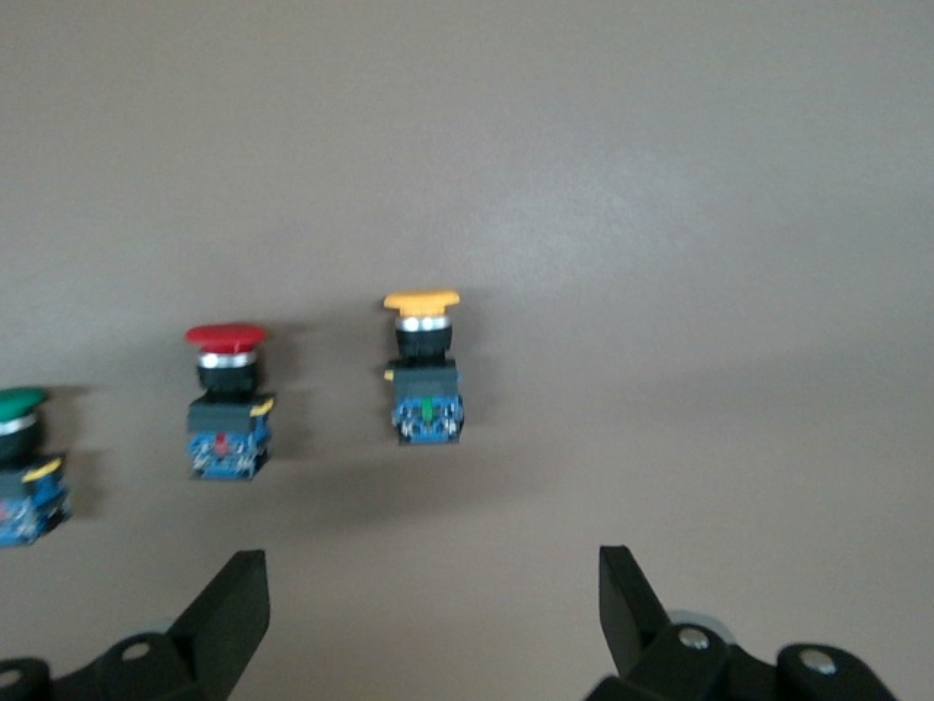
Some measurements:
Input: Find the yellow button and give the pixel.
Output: (425, 373)
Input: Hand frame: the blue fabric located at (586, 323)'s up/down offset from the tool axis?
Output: not in the image
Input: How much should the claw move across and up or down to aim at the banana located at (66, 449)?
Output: not in frame
